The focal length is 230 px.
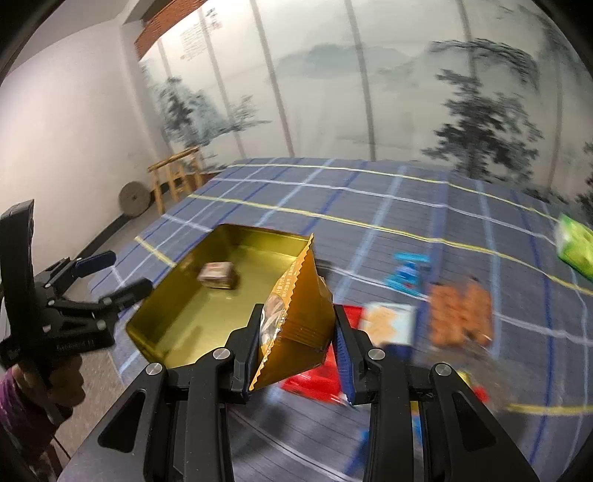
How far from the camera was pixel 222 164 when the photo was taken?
5.691 feet

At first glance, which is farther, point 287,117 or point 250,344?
point 287,117

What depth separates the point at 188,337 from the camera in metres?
0.27

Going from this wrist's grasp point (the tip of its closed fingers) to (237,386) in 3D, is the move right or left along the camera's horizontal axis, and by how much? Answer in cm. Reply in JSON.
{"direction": "left", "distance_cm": 2.2}

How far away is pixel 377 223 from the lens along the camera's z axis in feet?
1.18

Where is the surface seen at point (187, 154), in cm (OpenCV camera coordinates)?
(-70.8, -62.5, 124.9)

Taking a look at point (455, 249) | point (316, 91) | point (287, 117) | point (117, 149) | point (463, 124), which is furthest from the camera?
point (117, 149)

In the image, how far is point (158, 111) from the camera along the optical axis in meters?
1.56

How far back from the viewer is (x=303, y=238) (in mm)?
297

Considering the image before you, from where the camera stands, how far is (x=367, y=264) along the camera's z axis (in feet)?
0.99

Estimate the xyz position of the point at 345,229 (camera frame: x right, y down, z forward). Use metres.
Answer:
(0.079, -0.035, 0.366)

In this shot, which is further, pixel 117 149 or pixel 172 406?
pixel 117 149

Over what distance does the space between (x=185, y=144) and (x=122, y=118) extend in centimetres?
144.5

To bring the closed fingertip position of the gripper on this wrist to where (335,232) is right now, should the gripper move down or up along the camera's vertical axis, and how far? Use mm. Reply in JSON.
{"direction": "up", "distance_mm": 67}

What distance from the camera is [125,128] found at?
2003 mm

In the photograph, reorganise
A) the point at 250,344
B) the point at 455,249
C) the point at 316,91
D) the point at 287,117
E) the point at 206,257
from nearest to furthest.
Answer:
the point at 250,344 → the point at 455,249 → the point at 206,257 → the point at 316,91 → the point at 287,117

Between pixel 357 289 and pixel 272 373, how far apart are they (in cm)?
21.4

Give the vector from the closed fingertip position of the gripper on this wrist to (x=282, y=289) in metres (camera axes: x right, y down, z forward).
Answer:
(-0.007, -0.020, -0.032)

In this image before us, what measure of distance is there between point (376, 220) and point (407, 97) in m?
0.78

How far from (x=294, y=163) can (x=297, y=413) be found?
63.3cm

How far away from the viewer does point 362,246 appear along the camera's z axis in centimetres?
33.0

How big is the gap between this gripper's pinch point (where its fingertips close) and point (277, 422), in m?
0.14

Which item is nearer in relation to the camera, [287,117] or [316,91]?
[316,91]

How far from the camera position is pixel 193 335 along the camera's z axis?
0.874 feet

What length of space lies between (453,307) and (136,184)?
3.29 m

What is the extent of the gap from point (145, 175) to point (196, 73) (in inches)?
76.70

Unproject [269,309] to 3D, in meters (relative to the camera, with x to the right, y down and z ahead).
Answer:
(-0.012, 0.025, 0.095)
